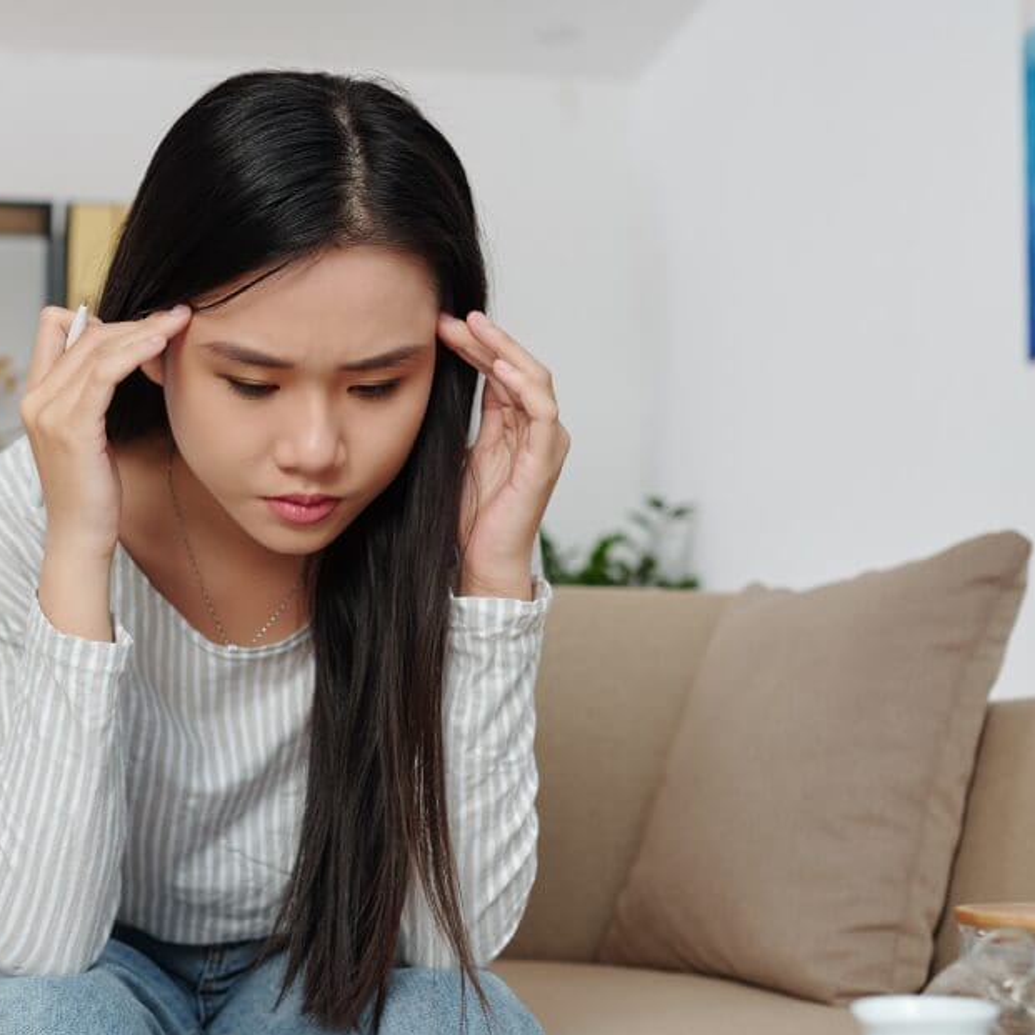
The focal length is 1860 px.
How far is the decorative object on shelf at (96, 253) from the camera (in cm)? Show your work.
Endpoints: (97, 202), (92, 306)
Real size ≈ 27.3 cm
Size in the image = sqrt((97 - 92)^2 + (306 - 202)^2) = 104 px
Distance from the camera = focal length * real size / size in the image = 1860 * 27.3 / 104 = 488.2 cm
